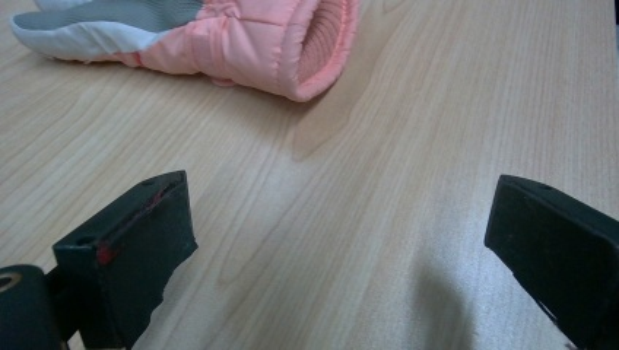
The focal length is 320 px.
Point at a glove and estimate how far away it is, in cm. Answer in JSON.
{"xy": [269, 45], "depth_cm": 13.5}
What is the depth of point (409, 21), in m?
0.198
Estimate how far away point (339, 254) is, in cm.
11.7
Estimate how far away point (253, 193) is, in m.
0.134
